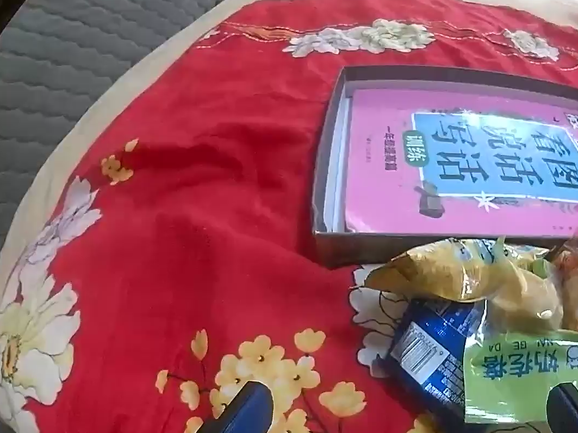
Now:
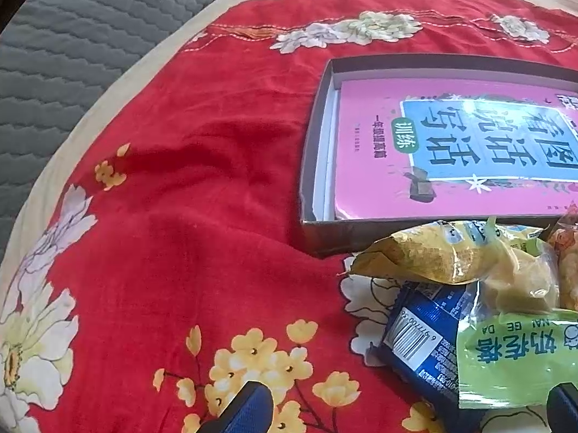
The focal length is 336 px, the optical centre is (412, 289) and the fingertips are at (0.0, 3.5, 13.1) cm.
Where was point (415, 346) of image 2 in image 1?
[423, 360]
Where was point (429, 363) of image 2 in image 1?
[435, 378]
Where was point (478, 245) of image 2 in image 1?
[486, 264]
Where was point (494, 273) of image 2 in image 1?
[502, 292]
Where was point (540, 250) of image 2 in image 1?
[547, 272]
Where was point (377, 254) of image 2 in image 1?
[391, 270]
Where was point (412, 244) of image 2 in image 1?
[426, 262]
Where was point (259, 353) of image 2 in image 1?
[266, 360]
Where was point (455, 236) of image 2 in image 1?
[465, 254]
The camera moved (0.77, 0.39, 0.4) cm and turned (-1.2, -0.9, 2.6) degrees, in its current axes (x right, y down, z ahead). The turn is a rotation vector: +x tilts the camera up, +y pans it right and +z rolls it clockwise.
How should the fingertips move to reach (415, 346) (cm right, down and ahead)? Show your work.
Same point in image 1: (423, 360)
Lens distortion: small
With the camera's turn undone = (423, 360) rotated by (1.2, 0.9, -2.6) degrees = (431, 352)
Disparity in x = 431 − 415 = 16 px
Pixels from centre = 431 − 412 = 19 px
Depth = (focal length × move right − pixels from centre × move ahead) ÷ disparity = (336 × 0.77 − 19 × 0.4) ÷ 16 = (258.72 − 7.6) ÷ 16 = 251.12 ÷ 16 = 15.7 cm
Right of the camera = (x − centre x) × depth ÷ focal length = (415 − 412) × 15.7 ÷ 336 = 0.1 cm
Down from the camera = (y − centre y) × depth ÷ focal length = (346 − 289) × 15.7 ÷ 336 = 2.7 cm
From the fingertips = (right, down, depth) − fingertips = (0.1, 2.7, 15.7) − (0.0, 3.5, 13.1) = (0.1, -0.8, 2.6) cm
Between the fingers? no
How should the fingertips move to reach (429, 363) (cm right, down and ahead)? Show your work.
Same point in image 1: (435, 378)
Lens distortion: small
With the camera's turn undone = (435, 378) rotated by (1.2, 0.9, -2.6) degrees = (444, 369)
Disparity in x = 444 − 429 = 15 px
Pixels from centre = 444 − 412 = 32 px
Depth = (focal length × move right − pixels from centre × move ahead) ÷ disparity = (336 × 0.77 − 32 × 0.4) ÷ 15 = (258.72 − 12.8) ÷ 15 = 245.92 ÷ 15 = 16.4 cm
Right of the camera = (x − centre x) × depth ÷ focal length = (429 − 412) × 16.4 ÷ 336 = 0.8 cm
Down from the camera = (y − centre y) × depth ÷ focal length = (363 − 289) × 16.4 ÷ 336 = 3.6 cm
From the fingertips = (right, down, depth) − fingertips = (0.8, 3.6, 16.4) − (0.0, 3.5, 13.1) = (0.8, 0.1, 3.3) cm
Between the fingers? no
